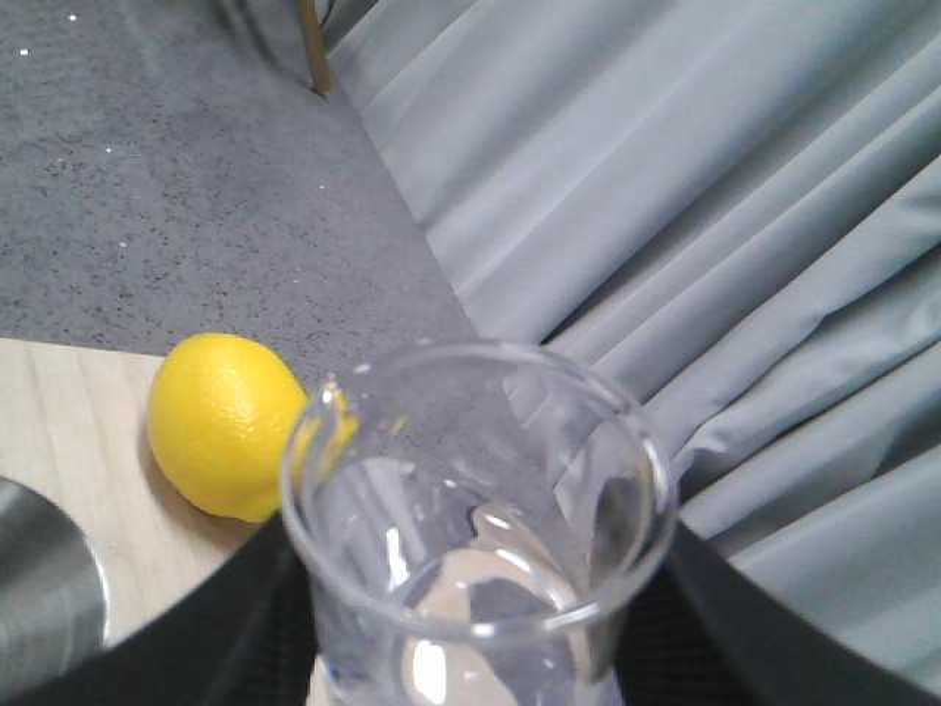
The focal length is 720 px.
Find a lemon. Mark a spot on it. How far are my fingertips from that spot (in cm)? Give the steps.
Where the fingertips would meet: pixel (479, 533), depth ≈ 11.7 cm
Lemon: pixel (227, 400), depth ≈ 29.3 cm
Ahead = object depth - fingertip depth = 29.3 - 11.7 = 17.6 cm
Right of the fingertips ≈ -10.2 cm
Down from the fingertips ≈ -0.6 cm
Straight-line distance = sqrt(ahead^2 + right^2 + down^2) = sqrt(17.6^2 + (-10.2)^2 + (-0.6)^2) = 20.4 cm
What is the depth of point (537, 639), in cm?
7.2
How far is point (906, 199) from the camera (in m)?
0.488
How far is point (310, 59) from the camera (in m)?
0.766
